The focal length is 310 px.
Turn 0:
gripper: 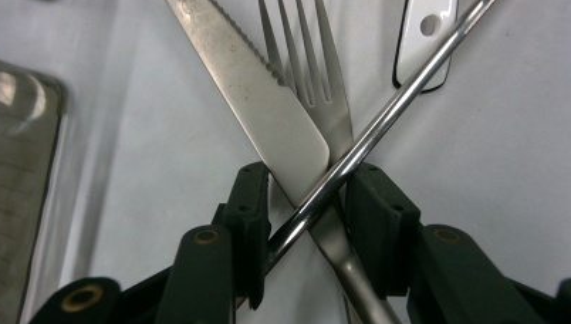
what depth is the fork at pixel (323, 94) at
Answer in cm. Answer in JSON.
{"result_cm": 11.3}
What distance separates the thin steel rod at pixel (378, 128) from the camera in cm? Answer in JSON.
{"result_cm": 10.0}
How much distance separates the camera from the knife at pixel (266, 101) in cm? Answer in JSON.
{"result_cm": 10.1}
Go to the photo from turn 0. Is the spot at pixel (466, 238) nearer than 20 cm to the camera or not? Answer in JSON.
{"result": true}
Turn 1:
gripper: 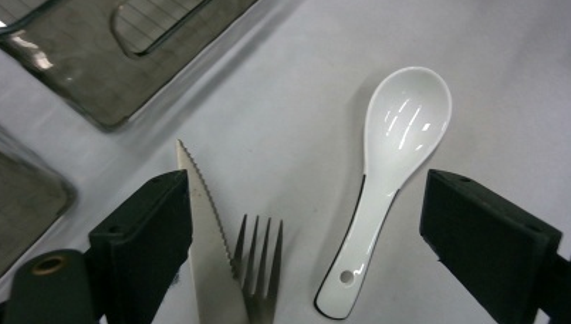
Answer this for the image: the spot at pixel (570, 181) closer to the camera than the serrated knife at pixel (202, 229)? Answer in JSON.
{"result": false}
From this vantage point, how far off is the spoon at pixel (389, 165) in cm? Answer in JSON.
{"result_cm": 16.5}
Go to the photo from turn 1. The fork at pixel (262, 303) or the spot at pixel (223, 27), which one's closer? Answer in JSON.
{"result": "fork at pixel (262, 303)"}
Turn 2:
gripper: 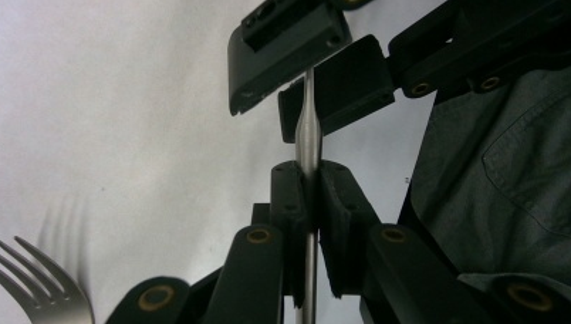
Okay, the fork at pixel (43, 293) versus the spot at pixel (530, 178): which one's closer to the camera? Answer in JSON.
{"result": "fork at pixel (43, 293)"}
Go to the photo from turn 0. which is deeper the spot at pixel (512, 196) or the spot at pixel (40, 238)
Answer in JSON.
{"result": "spot at pixel (40, 238)"}
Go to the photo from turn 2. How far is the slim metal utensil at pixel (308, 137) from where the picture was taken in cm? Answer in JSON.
{"result_cm": 9.2}
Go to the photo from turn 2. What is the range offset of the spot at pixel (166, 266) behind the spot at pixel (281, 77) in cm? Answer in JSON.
{"result_cm": 6.5}
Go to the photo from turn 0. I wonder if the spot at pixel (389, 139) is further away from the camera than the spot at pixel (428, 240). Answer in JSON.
{"result": true}
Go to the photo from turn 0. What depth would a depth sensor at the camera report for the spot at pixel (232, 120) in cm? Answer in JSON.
{"result_cm": 11.8}
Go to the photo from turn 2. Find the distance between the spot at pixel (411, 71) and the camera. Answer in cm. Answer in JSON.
{"result_cm": 10.1}
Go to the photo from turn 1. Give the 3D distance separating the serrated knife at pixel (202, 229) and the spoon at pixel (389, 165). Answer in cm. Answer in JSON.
{"result_cm": 10.1}
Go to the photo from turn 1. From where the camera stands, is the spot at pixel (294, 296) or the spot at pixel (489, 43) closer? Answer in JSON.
{"result": "spot at pixel (294, 296)"}
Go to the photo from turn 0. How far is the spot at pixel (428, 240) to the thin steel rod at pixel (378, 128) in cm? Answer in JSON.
{"result_cm": 4.4}
